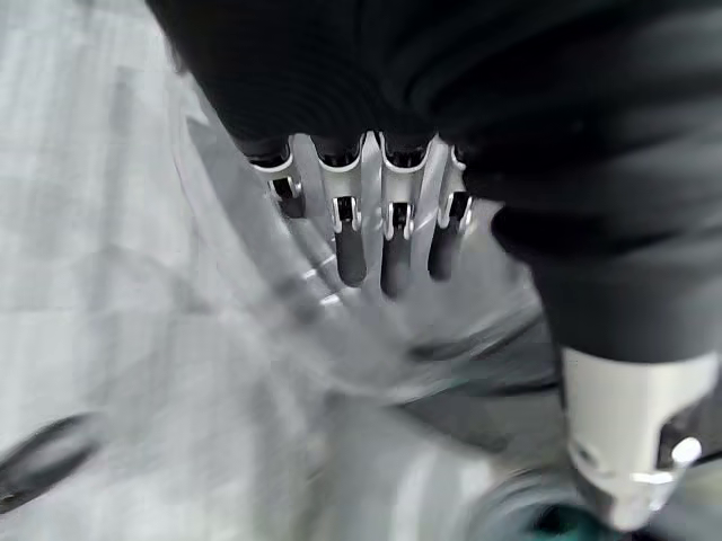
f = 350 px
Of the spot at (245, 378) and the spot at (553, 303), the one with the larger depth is the spot at (245, 378).
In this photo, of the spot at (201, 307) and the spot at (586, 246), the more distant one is the spot at (201, 307).
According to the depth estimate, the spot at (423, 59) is 2.4 in from the camera.
